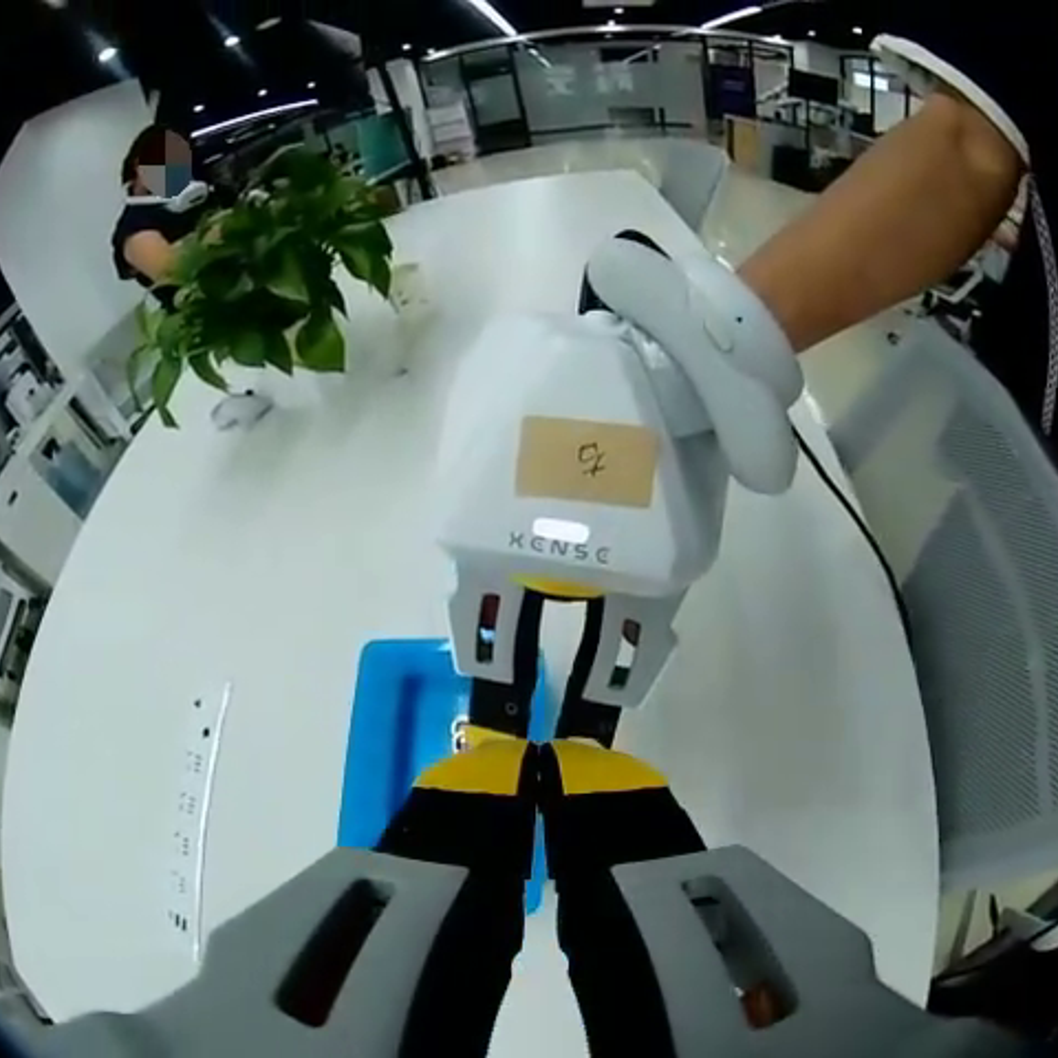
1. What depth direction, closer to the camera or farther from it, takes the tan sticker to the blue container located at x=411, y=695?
farther
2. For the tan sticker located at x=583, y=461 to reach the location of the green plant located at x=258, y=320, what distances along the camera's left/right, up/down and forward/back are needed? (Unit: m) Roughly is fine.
left by 0.31 m / up by 0.22 m / forward by 0.32 m
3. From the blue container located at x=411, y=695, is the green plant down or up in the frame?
up
